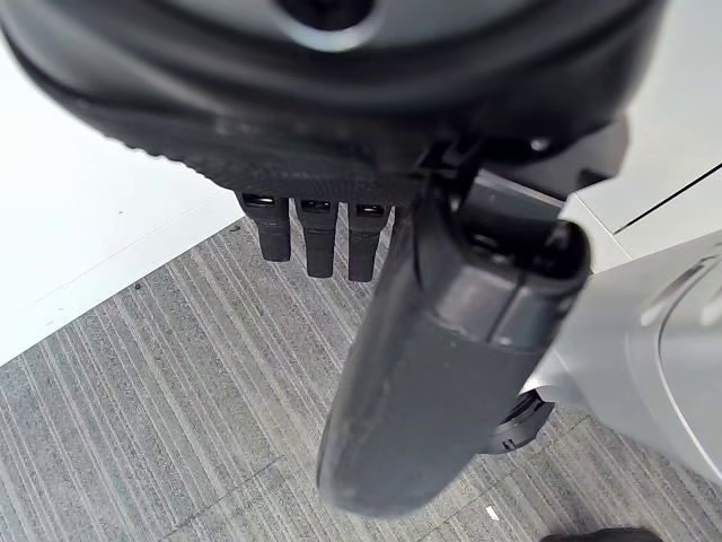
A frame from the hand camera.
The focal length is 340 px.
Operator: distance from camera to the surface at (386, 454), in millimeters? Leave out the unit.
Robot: 83
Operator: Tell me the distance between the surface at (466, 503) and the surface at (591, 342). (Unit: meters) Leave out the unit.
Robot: 0.520
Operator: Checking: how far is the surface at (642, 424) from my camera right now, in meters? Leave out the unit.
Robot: 0.143
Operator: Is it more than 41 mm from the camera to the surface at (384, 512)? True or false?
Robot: True.
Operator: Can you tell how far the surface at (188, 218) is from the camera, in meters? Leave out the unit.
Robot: 0.657
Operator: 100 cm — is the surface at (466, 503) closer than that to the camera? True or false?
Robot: True.
